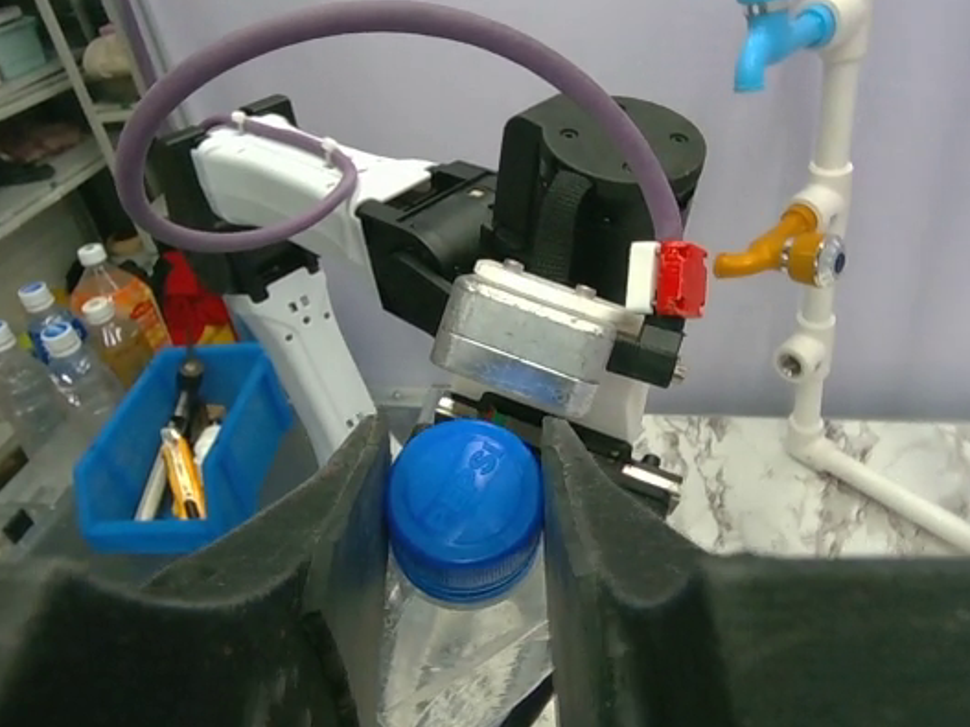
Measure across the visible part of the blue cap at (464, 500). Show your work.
Real span ≈ 3.2 cm
Edge pixels: (464, 420), (464, 602)
Span in the image = 602 - 420 = 182 px
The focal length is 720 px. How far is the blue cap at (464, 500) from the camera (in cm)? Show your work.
Depth = focal length * real span / span in the image = 720 * 3.2 / 182 = 12.7 cm
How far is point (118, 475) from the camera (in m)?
0.771
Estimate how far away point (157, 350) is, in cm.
95.8
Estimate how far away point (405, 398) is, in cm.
93.1
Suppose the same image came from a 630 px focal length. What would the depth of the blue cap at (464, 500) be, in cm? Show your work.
Depth = focal length * real span / span in the image = 630 * 3.2 / 182 = 11.1 cm
